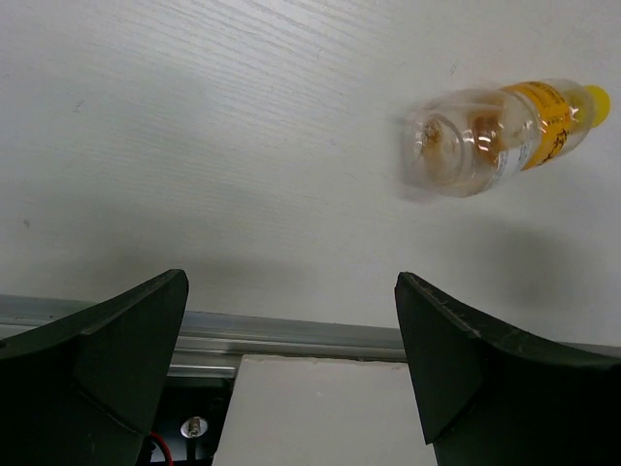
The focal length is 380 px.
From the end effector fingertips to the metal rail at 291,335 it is 160 mm.
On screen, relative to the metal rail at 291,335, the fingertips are higher.
